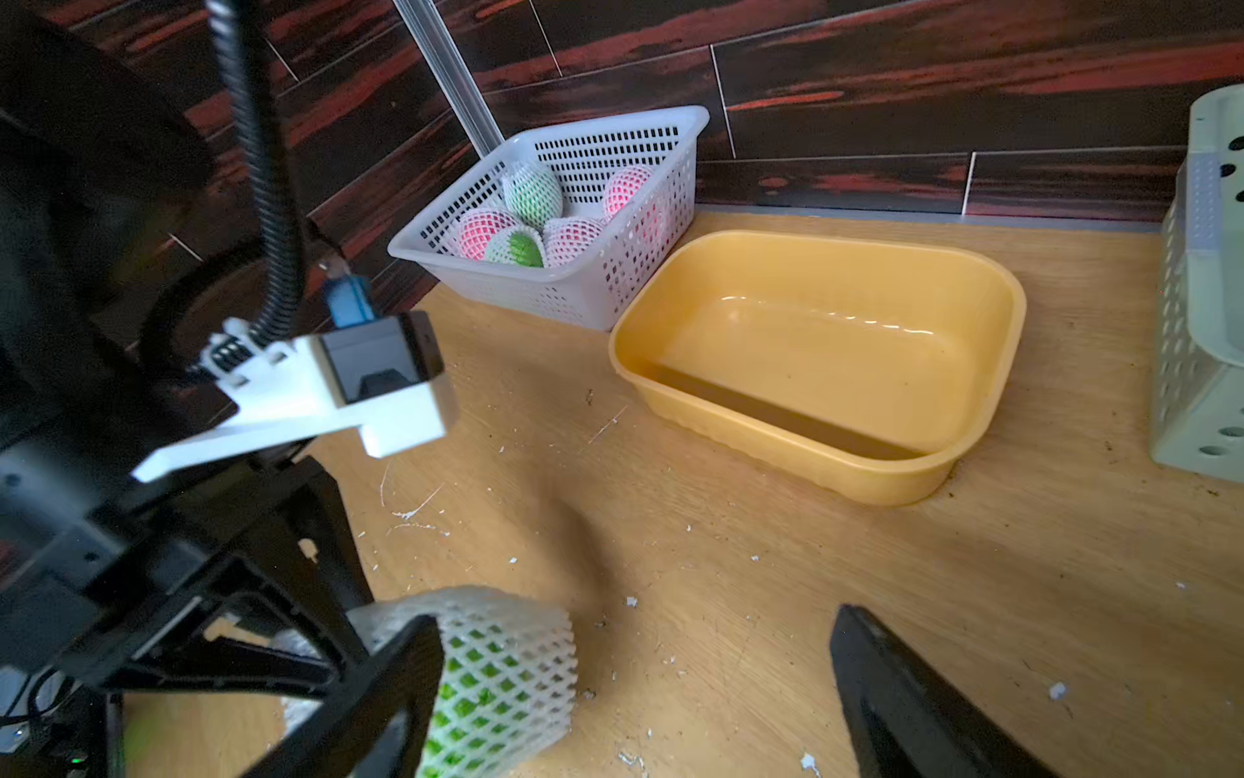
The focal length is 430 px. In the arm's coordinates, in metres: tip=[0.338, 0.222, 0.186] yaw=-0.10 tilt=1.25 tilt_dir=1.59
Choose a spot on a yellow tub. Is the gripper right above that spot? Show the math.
Yellow tub: at (831, 352)
Where the gripper would land: (752, 747)
Gap right in the image ≈ 0.104 m
Gap up in the image ≈ 0.220 m
Image right, in the arm's axes = (cos(yaw), sin(yaw)) = (cos(-0.10), sin(-0.10)) = (0.995, -0.100)
Image up, in the arm's axes = (-sin(yaw), cos(yaw)) = (0.100, 0.995)
Move = gap right × image right + gap up × image up = 0.104 × (0.995, -0.100) + 0.220 × (0.100, 0.995) = (0.125, 0.209) m
Target = tip + move = (0.338, 0.222) + (0.125, 0.209) = (0.463, 0.431) m
Distance to move = √(0.125² + 0.209²) = 0.244 m
Lined up (within 0.02 m)? 0.244 ≥ 0.02, so no
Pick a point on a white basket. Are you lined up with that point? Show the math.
White basket: at (580, 293)
Where the gripper would land: (752, 747)
Gap right in the image ≈ -0.085 m
Gap up in the image ≈ 0.295 m
Image right, in the arm's axes = (cos(yaw), sin(yaw)) = (cos(-0.10), sin(-0.10)) = (0.995, -0.100)
Image up, in the arm's axes = (-sin(yaw), cos(yaw)) = (0.100, 0.995)
Move = gap right × image right + gap up × image up = -0.085 × (0.995, -0.100) + 0.295 × (0.100, 0.995) = (-0.055, 0.302) m
Target = tip + move = (0.338, 0.222) + (-0.055, 0.302) = (0.283, 0.524) m
Distance to move = √((-0.055)² + 0.302²) = 0.307 m
Lined up (within 0.02 m)? 0.307 ≥ 0.02, so no
